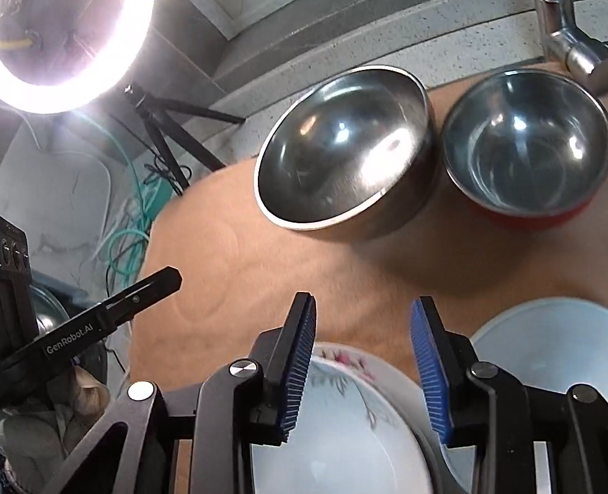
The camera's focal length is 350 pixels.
Operator: Distance of the spot at pixel [565, 366] from the lens? Roughly is fine.
Robot: 137 mm
Operator: Is the spot at pixel [446, 13] less than 200 mm out from the lens? (Y/N)
Robot: N
Operator: i need the depth for the spot at pixel [399, 478]
Roughly is fine.
Robot: 178 mm
Operator: Estimate depth: the spot at pixel [320, 224]. Roughly is fine.
Robot: 206 mm
Operator: Depth comparison between the spot at pixel [330, 318] and the spot at pixel [77, 323]: which is farther?
Robot: the spot at pixel [330, 318]
